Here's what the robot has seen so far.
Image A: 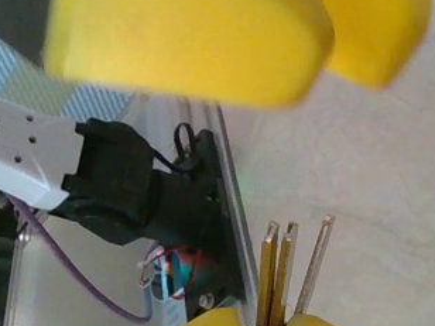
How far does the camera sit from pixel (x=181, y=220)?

0.496 m

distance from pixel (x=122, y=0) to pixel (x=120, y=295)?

0.599 m

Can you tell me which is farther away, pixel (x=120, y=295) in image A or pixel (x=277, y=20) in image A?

Pixel (x=120, y=295) in image A

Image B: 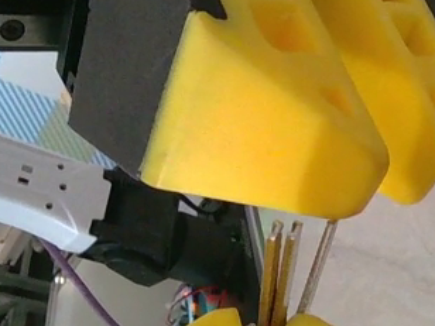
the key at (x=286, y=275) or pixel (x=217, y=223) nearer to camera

The key at (x=286, y=275)

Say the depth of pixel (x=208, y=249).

0.510 m

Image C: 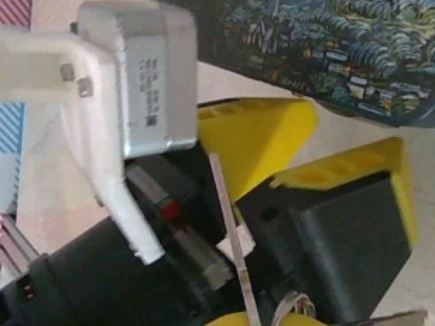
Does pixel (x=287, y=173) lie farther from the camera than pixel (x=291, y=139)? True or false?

False

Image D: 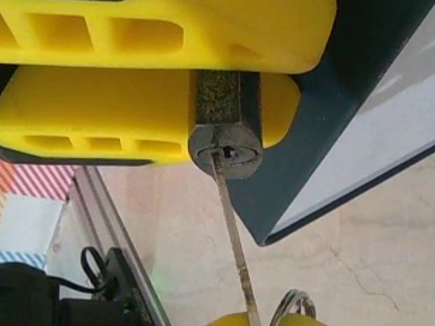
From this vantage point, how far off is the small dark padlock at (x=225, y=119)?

0.090 m

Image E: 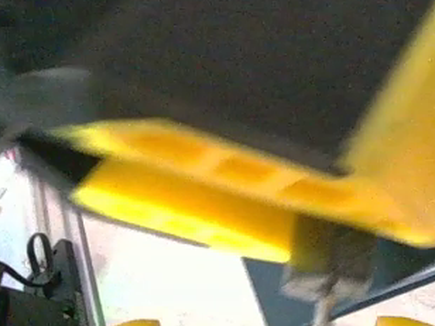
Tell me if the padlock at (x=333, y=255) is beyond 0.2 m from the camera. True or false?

False

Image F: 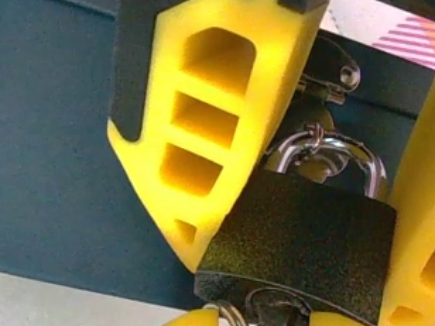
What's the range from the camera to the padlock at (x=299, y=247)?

0.097 m

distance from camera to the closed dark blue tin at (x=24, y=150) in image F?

0.119 m

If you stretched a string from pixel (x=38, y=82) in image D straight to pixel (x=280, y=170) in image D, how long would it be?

0.063 m

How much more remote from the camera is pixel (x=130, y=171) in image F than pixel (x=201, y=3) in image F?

0.025 m

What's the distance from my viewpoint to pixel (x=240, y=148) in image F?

0.087 m

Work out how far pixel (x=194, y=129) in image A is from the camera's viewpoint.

0.628 m

